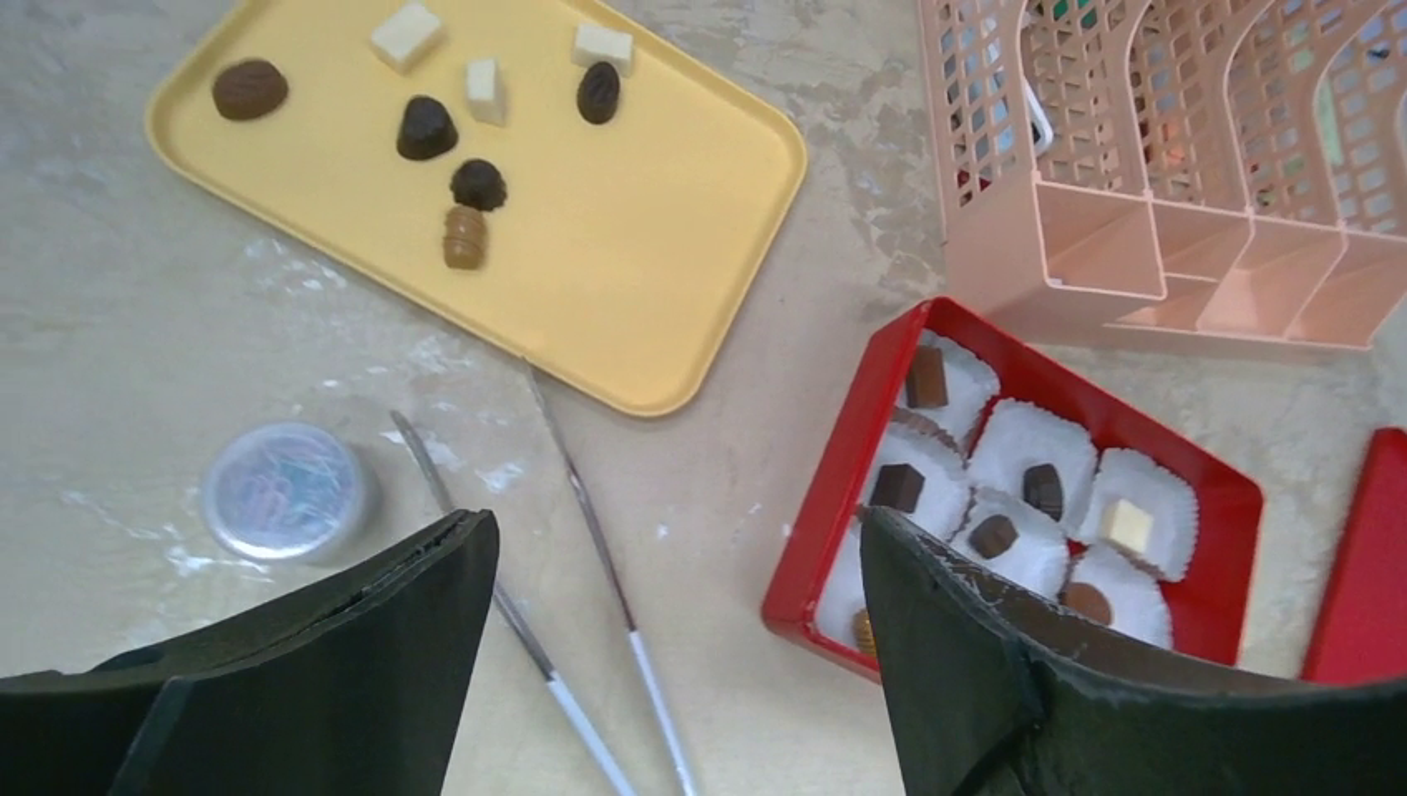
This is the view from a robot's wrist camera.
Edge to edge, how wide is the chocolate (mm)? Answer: 28
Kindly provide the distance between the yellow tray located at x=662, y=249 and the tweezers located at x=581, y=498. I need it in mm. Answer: 151
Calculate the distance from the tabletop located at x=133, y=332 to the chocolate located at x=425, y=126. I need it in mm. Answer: 171
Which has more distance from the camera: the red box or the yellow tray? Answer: yellow tray
